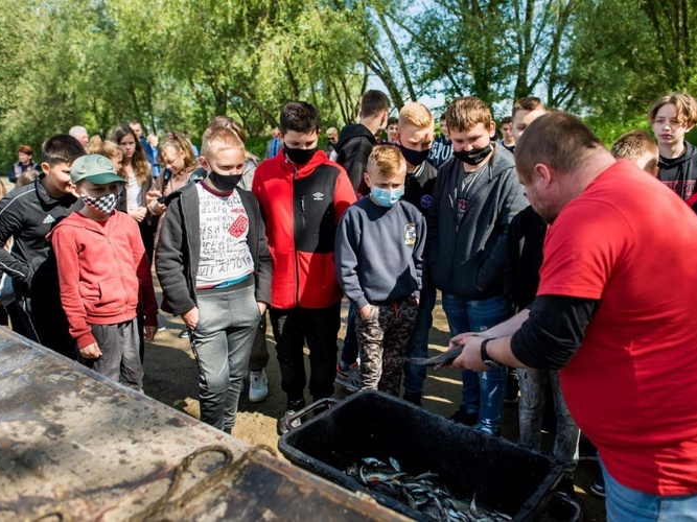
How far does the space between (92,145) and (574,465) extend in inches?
199

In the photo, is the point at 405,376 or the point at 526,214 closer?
the point at 526,214

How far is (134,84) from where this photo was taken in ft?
84.0

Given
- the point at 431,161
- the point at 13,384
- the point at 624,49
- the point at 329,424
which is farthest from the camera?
the point at 624,49

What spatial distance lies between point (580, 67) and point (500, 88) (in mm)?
2462

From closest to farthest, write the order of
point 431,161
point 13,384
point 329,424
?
point 13,384, point 329,424, point 431,161

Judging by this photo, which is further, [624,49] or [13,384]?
[624,49]

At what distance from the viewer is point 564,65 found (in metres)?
16.5

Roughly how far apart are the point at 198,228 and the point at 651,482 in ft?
8.30

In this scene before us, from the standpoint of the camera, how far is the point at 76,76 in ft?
83.9

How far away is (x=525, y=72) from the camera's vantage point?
55.0ft

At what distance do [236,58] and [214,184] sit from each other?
14409 mm

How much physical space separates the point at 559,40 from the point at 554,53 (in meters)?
0.41

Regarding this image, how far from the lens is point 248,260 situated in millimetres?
3398

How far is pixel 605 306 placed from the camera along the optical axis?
1.49 metres

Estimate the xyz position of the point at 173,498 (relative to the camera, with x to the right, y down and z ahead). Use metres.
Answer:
(-0.46, 0.63, 1.43)

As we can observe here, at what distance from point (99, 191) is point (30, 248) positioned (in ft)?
2.55

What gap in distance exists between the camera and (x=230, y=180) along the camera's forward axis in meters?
3.21

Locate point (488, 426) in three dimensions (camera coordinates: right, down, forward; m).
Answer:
(0.89, 1.05, 3.38)

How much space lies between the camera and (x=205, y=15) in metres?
16.6

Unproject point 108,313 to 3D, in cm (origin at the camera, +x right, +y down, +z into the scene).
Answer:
(-140, 31, 316)

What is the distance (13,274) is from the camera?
10.9 ft
